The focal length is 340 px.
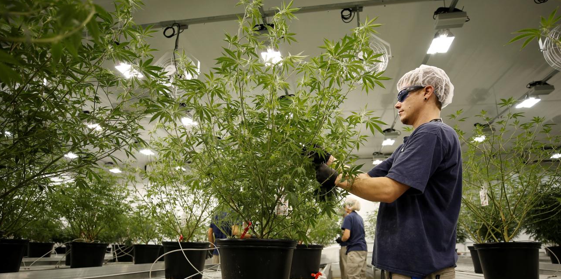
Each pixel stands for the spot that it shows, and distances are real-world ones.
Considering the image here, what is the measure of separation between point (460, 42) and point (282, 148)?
14.8 feet

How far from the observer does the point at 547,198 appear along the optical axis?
5254mm

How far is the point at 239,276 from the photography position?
1350 millimetres

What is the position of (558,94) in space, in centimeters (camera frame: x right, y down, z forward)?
(507, -83, 639)

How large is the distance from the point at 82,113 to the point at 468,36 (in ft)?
16.1

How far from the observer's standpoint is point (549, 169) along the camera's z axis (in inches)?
108

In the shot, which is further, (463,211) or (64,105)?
(463,211)

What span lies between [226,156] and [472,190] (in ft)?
12.4

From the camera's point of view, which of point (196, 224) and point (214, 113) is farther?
point (196, 224)

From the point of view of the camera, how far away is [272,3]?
395cm

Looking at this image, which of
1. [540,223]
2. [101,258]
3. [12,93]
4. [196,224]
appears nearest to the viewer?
[12,93]

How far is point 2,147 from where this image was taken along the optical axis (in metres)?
1.24

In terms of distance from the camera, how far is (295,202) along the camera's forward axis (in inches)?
49.8

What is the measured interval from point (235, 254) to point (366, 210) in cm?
1232

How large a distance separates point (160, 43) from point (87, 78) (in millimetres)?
3942

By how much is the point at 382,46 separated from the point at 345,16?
115cm

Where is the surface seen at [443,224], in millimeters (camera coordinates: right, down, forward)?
(565, 294, 1199)

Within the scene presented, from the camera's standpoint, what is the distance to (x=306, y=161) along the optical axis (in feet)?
4.26

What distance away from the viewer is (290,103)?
60.0 inches

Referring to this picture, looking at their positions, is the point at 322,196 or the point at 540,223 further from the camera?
the point at 540,223

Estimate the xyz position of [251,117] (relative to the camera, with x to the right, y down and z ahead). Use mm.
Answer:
(-130, -98, 1484)

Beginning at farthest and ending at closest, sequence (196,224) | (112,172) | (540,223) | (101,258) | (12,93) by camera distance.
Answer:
(540,223), (112,172), (101,258), (196,224), (12,93)

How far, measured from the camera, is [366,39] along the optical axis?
1280 millimetres
